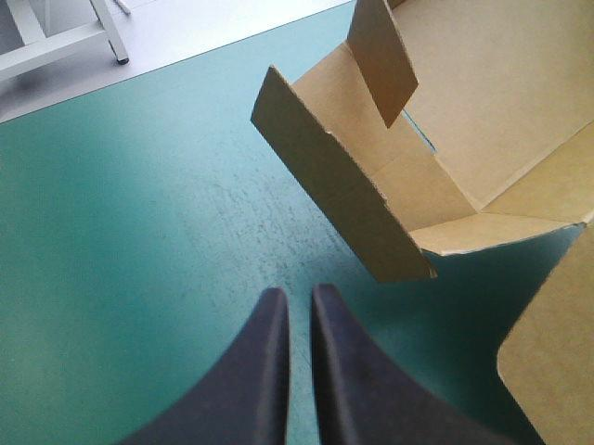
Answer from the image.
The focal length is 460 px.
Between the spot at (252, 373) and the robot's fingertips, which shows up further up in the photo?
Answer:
In the photo, the robot's fingertips appear further up.
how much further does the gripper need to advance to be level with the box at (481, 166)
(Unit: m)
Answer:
0.279 m more.
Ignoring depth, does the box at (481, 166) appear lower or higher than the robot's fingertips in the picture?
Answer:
In the picture, the box at (481, 166) appears higher than the robot's fingertips.
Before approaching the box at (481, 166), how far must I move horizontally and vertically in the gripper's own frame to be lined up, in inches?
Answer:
Move the gripper 6.4 in to the right and 1.6 in down.
